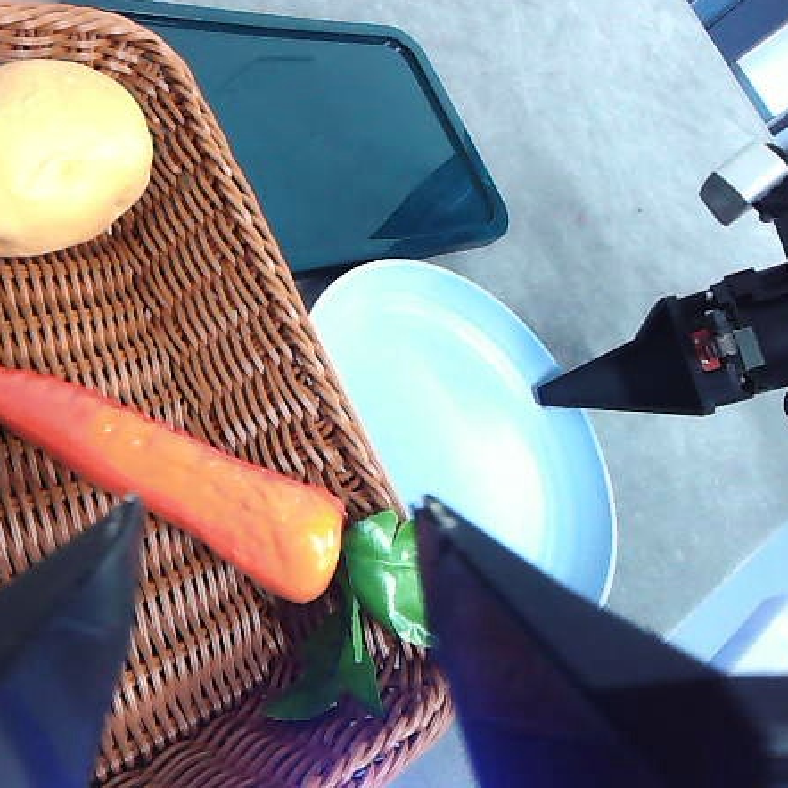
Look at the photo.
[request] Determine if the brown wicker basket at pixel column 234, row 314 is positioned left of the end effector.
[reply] Yes.
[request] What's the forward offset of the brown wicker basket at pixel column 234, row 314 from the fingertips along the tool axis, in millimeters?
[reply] 201 millimeters.
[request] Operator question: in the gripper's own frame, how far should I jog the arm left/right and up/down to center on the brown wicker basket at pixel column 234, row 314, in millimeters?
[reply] Left: 19 millimeters / down: 24 millimeters.
